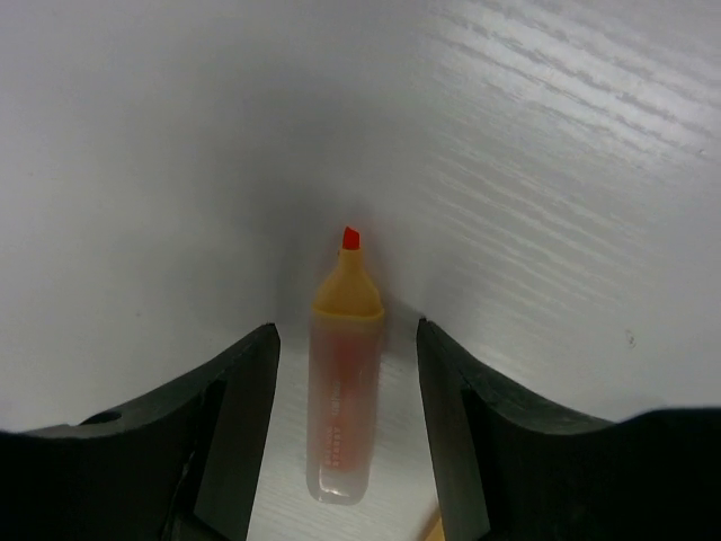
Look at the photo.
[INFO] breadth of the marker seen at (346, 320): 0.023 metres.
